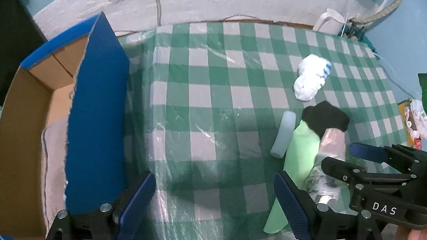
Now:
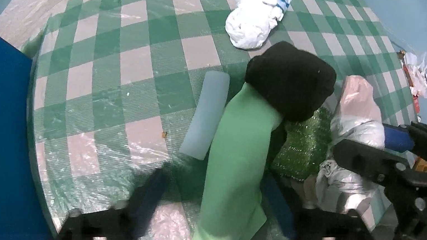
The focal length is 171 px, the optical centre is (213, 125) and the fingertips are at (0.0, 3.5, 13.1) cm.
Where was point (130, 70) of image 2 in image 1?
[238, 99]
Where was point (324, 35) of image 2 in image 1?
[345, 93]
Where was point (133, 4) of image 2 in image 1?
[234, 52]
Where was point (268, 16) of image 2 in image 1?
[318, 83]
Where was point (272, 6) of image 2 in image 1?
[320, 76]
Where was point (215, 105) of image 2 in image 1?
[289, 131]
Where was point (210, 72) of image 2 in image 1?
[287, 112]
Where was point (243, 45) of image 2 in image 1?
[301, 98]
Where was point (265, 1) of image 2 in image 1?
[317, 74]
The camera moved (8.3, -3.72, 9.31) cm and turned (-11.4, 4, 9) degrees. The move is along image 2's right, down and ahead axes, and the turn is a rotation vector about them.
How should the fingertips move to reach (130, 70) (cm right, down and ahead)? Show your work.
Match in image 1: (238, 99)
Lens distortion: too large to triangulate
Depth by eye ≈ 13.3 cm
Right of the camera ≈ -7.3 cm
Down from the camera ≈ -4.9 cm
Offset = (right, down, depth) - fingertips = (-7.3, -4.9, 13.3) - (0.0, 3.5, 13.1) = (-7.3, -8.4, 0.2) cm
Is that point where the fingertips would close? no
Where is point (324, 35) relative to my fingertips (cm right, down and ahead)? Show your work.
Match in image 1: (345, 93)
Lens distortion: too large to triangulate
Depth by eye ≈ 16.8 cm
Right of the camera ≈ 14.8 cm
Down from the camera ≈ -12.0 cm
Offset = (right, down, depth) - fingertips = (14.8, -12.0, 16.8) - (0.0, 3.5, 13.1) = (14.8, -15.5, 3.7) cm
Is that point where the fingertips would close? no
